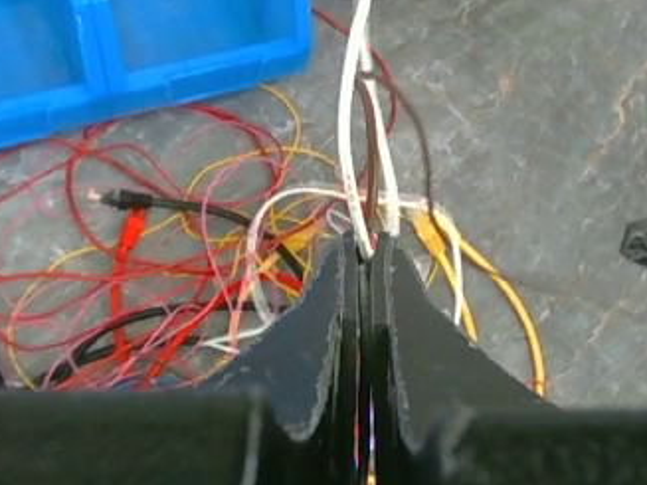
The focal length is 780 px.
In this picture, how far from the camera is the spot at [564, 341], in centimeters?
58.0 cm
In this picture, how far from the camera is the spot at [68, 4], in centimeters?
50.3 cm
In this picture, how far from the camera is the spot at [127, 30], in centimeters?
61.2 cm
